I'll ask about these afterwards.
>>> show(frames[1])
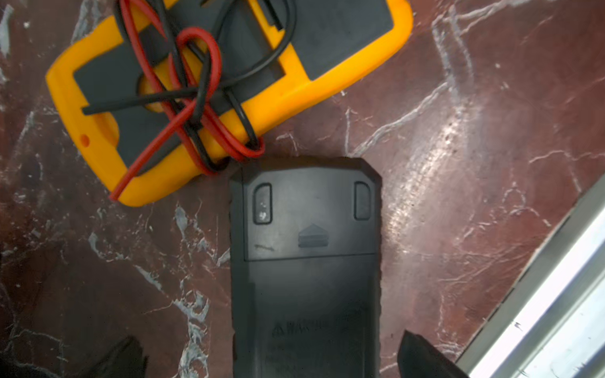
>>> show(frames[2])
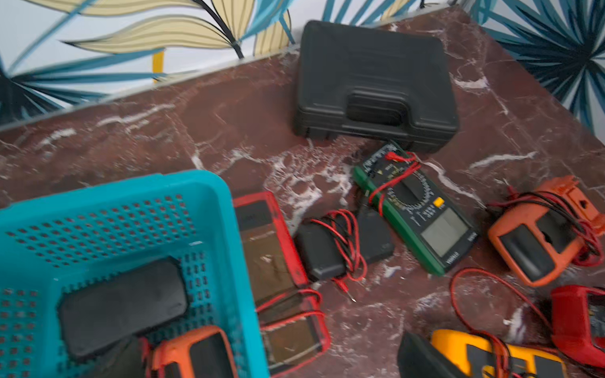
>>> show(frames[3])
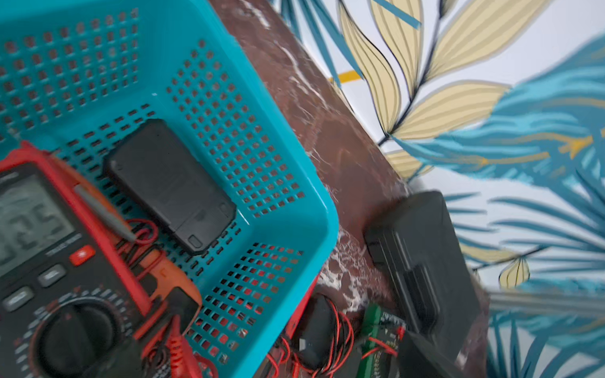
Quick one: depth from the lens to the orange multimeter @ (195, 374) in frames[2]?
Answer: 23.3 cm
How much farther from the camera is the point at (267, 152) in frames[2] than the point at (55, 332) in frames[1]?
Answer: 24.1 cm
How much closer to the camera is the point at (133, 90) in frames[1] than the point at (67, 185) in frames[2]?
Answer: 24.0 cm
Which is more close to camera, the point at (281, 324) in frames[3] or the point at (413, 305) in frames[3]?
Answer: The point at (281, 324) in frames[3]
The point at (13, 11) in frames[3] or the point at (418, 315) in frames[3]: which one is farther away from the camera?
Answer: The point at (418, 315) in frames[3]
